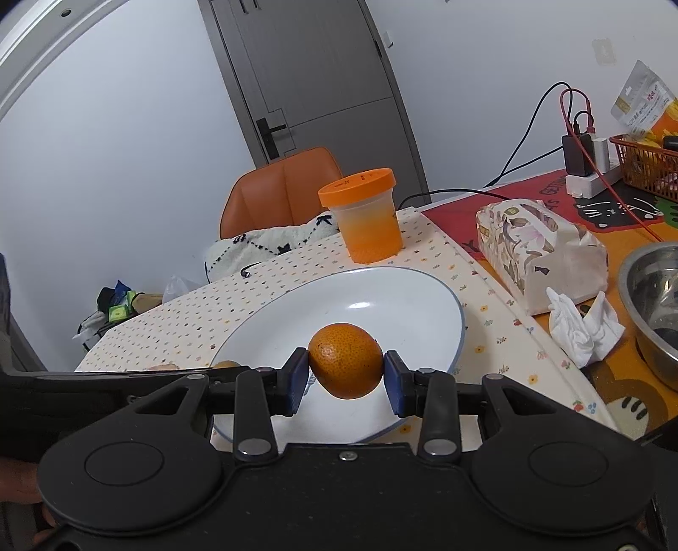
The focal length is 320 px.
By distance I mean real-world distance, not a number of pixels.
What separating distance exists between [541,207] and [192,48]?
187.9 centimetres

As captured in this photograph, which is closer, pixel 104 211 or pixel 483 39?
pixel 483 39

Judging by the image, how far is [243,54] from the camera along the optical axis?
4.287 ft

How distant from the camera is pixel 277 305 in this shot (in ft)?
1.019

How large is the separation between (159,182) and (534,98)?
1808mm

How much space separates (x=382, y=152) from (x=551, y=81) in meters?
1.166

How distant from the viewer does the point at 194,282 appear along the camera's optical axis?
5.480 feet

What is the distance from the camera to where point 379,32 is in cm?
132.8

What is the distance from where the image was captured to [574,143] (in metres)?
0.358

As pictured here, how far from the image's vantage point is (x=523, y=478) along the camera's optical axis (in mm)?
43

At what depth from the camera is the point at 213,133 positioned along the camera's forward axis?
147.5cm

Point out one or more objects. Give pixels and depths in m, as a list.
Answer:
- mandarin (346, 359): 0.132 m

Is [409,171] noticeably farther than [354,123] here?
Yes

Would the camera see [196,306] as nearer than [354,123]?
Yes

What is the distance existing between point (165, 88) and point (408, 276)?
182.8cm

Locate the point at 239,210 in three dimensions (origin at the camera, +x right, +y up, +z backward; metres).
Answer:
(-0.355, 0.229, -0.977)

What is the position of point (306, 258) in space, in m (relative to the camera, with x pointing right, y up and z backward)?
(-0.067, 0.035, -0.508)

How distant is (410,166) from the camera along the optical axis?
1.700 metres
